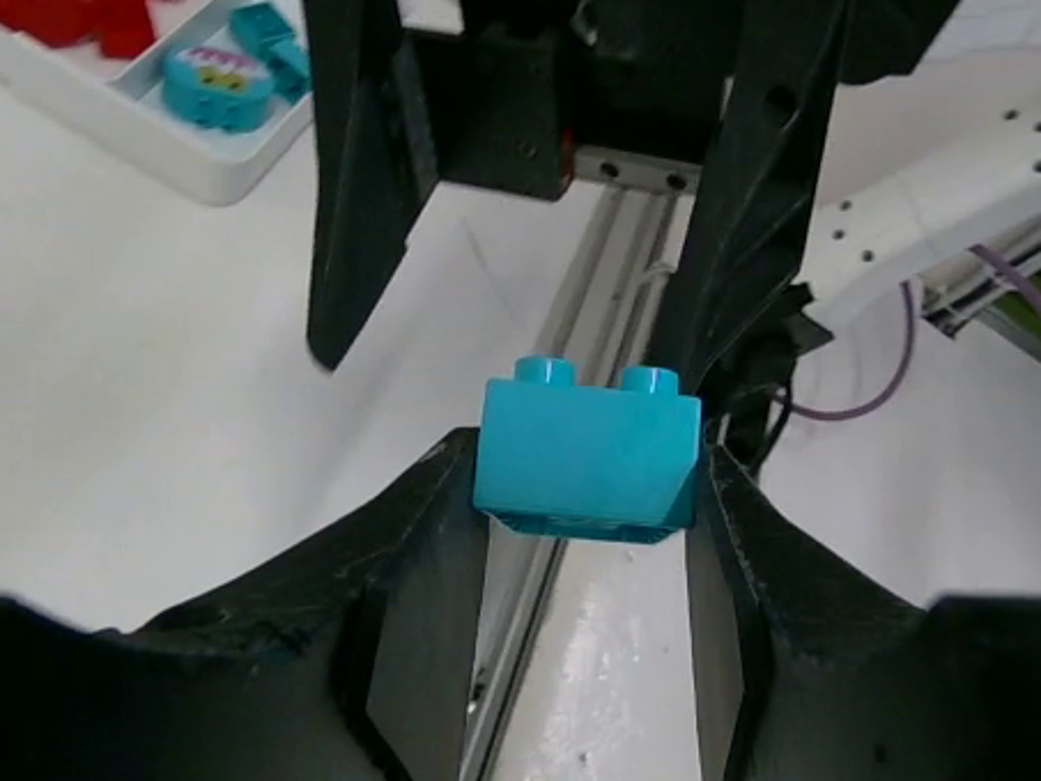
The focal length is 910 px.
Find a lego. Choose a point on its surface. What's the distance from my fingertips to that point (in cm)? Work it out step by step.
Where the fingertips would meet: pixel (585, 458), depth ≈ 14.9 cm
Lego: pixel (587, 453), depth ≈ 13.0 cm
Ahead = object depth - fingertip depth = 13.0 - 14.9 = -1.9 cm
Right of the fingertips ≈ 0.1 cm
Down from the fingertips ≈ -0.3 cm
Straight-line distance = sqrt(ahead^2 + right^2 + down^2) = sqrt((-1.9)^2 + 0.1^2 + (-0.3)^2) = 1.9 cm
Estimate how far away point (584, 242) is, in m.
0.699
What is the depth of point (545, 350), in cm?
62.5
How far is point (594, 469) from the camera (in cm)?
13.0
